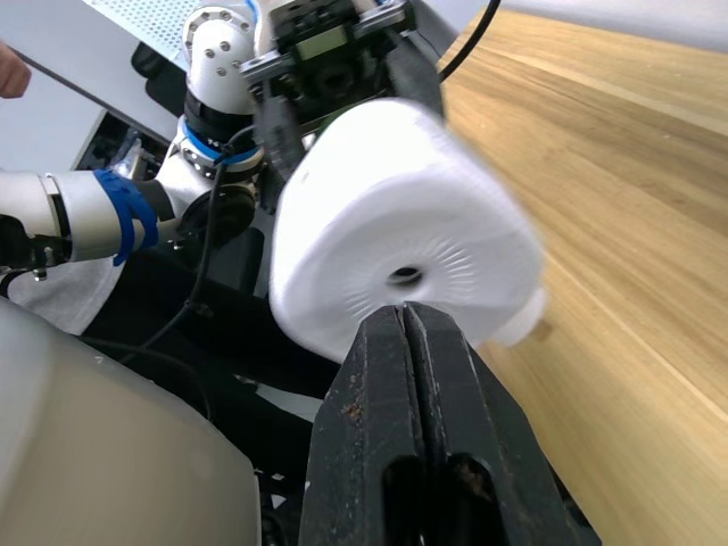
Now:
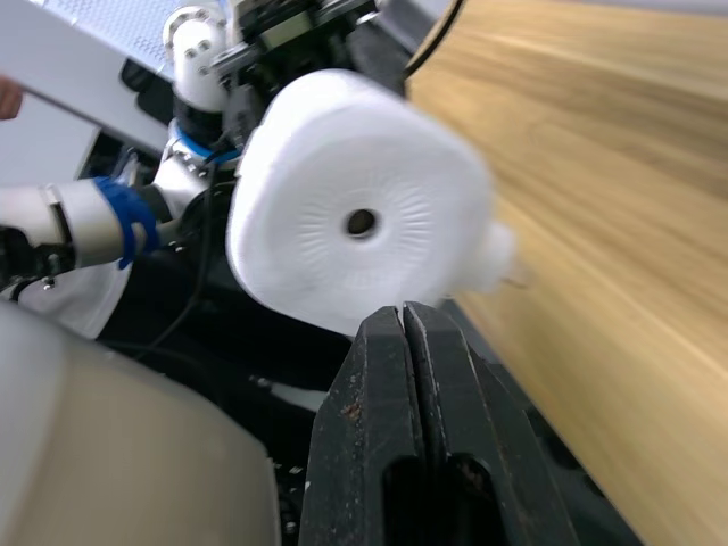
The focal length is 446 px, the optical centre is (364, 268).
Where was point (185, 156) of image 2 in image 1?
[192, 154]
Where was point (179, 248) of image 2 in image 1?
[177, 247]
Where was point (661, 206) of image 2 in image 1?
[682, 248]
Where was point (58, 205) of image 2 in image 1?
[56, 196]
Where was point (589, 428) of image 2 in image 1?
[592, 473]
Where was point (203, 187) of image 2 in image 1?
[207, 187]
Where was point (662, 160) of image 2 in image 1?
[685, 201]
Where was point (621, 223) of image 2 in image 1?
[638, 262]
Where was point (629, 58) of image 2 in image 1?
[656, 92]
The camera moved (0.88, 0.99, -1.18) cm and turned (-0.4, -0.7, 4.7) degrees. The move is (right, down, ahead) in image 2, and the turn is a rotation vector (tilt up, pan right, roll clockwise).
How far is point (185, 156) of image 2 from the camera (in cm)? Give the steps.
Same point in image 1: (192, 154)
Lens distortion: small
With the camera's turn undone = (192, 154) rotated by (0.4, 0.7, -4.7) degrees = (189, 165)
Shift in y = 165 - 156 = 9 px, too small to triangulate
Depth by eye: about 33.6 cm
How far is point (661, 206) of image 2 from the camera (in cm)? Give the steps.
Same point in image 1: (682, 248)
Lens distortion: small
With the camera's turn undone = (682, 248) rotated by (0.4, 0.7, -4.7) degrees = (688, 218)
Shift in x = 688 - 661 = 27 px
Pixels from centre = 688 - 364 = 324 px
Depth = (focal length * move right - pixels from centre * move ahead) / shift = (446 * 0.88 - 324 * (-1.18)) / 27 = (392.48 - (-382.32)) / 27 = 774.8 / 27 = 28.7 cm
